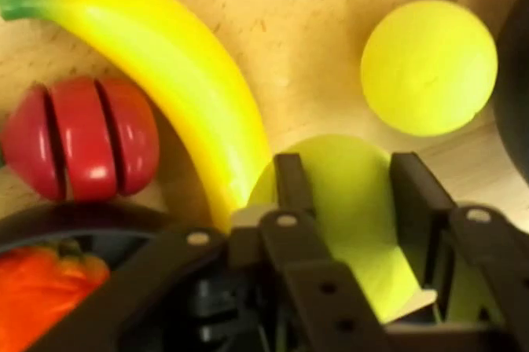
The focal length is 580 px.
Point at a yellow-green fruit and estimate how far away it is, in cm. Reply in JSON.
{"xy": [428, 61], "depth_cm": 22.7}
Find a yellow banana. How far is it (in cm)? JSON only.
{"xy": [117, 12], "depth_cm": 20.4}
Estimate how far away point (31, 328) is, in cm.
21.8
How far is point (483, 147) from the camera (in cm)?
32.3
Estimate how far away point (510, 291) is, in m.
0.093
